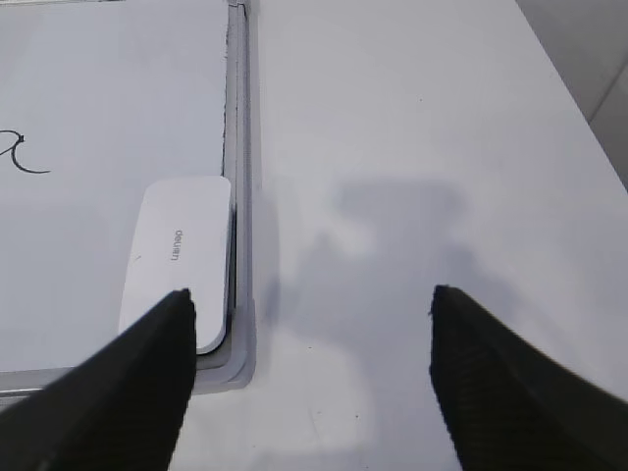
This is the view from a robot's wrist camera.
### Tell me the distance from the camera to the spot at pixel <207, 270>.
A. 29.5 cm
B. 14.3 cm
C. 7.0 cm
A. 29.5 cm

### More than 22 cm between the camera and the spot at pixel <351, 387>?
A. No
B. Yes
B. Yes

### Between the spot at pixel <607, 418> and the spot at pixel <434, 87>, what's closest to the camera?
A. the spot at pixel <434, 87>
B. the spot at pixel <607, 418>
B. the spot at pixel <607, 418>

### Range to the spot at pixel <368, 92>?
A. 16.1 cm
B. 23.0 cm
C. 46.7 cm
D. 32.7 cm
C. 46.7 cm

